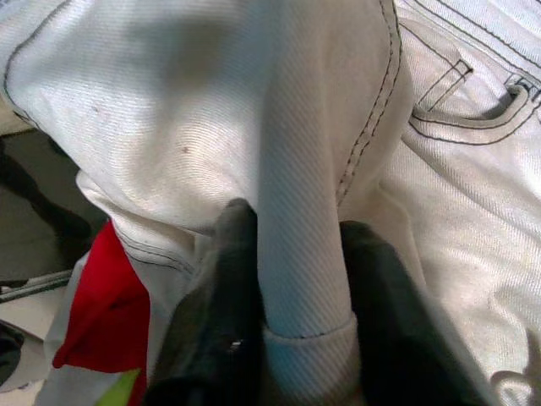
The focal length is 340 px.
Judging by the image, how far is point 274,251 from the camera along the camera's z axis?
0.060m

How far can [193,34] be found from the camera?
8.5 centimetres

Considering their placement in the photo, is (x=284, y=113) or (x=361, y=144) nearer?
(x=284, y=113)

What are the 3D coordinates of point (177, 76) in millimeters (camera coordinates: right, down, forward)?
(-24, -32, 89)

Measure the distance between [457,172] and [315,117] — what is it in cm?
9.1

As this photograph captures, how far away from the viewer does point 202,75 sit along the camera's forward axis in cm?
8.7

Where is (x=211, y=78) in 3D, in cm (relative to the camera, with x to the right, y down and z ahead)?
(-1.5, -3.0, 8.6)

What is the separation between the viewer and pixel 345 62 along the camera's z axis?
0.286 ft

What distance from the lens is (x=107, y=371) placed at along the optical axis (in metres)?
0.172

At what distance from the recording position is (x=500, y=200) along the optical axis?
12.9 cm

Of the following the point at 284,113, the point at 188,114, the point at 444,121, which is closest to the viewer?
the point at 284,113

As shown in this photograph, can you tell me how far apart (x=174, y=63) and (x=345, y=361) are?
3.10 inches

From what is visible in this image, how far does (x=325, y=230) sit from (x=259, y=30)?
44mm

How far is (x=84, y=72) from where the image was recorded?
0.094 m

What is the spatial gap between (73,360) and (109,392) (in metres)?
0.025

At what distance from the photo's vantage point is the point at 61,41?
0.323 ft

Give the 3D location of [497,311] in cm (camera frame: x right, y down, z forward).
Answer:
(8.7, 4.4, 13.1)

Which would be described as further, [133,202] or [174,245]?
[174,245]

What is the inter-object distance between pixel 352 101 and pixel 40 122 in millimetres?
98

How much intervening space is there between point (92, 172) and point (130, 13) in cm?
4.8

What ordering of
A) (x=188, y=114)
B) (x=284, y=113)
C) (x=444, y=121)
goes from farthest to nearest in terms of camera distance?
(x=444, y=121) > (x=188, y=114) > (x=284, y=113)

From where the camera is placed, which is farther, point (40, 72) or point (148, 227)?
point (148, 227)

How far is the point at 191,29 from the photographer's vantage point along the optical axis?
0.085 m
